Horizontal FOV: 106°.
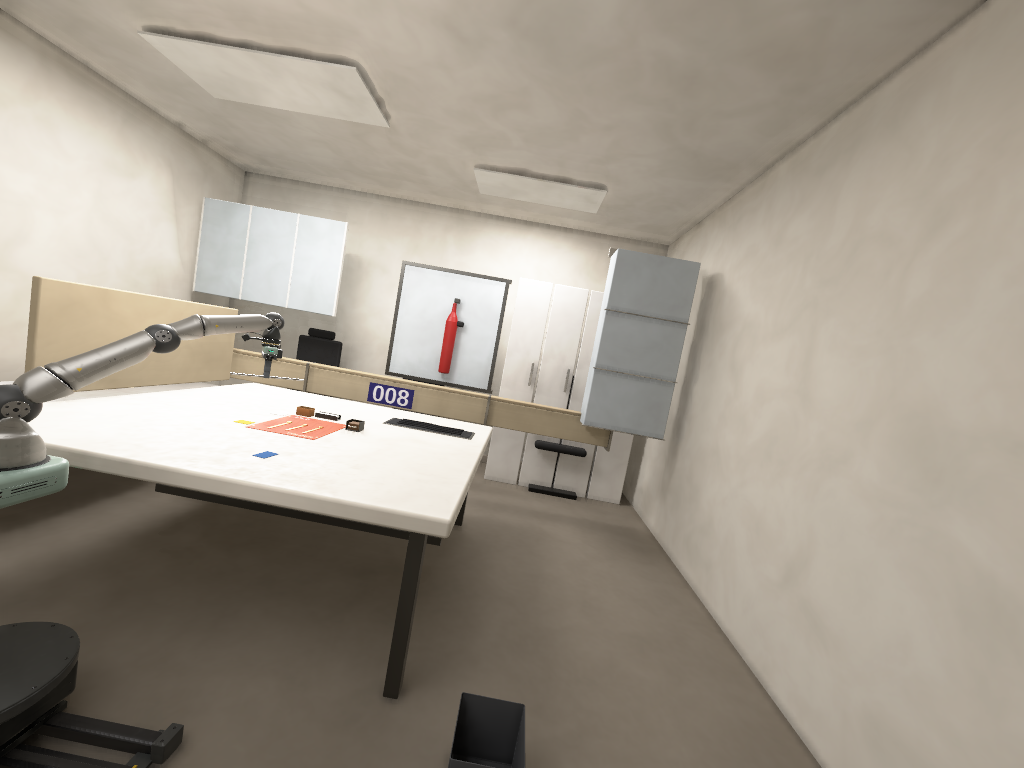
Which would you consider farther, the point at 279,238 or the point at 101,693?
the point at 279,238

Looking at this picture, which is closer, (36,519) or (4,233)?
(36,519)

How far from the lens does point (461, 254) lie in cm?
463.4

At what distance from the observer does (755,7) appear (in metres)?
1.602

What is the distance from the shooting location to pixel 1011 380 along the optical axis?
3.778 ft

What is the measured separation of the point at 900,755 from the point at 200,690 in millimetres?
2411

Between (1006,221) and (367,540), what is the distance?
3284 millimetres

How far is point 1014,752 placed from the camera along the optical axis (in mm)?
1006

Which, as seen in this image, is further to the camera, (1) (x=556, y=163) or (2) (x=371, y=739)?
(1) (x=556, y=163)

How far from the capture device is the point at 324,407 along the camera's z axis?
268.9 cm

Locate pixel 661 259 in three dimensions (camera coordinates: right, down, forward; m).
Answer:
(1.244, -1.036, 3.179)

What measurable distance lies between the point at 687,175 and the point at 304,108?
2.981 meters

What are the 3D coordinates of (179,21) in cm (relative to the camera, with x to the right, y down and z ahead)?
(-200.1, -218.1, 230.0)

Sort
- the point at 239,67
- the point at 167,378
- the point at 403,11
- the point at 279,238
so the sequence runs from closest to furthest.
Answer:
the point at 403,11 → the point at 239,67 → the point at 167,378 → the point at 279,238

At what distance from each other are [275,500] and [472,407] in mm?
2235

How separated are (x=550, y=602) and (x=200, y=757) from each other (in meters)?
1.603

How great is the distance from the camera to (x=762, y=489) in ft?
7.072

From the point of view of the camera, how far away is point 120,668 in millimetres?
1406

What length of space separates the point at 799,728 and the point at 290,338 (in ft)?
17.982

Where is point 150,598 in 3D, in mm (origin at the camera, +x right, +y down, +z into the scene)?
(-1654, 982, 1749)

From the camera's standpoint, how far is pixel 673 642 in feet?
6.873

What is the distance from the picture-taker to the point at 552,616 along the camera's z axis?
212.8cm

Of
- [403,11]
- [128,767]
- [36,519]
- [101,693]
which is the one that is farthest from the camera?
[36,519]
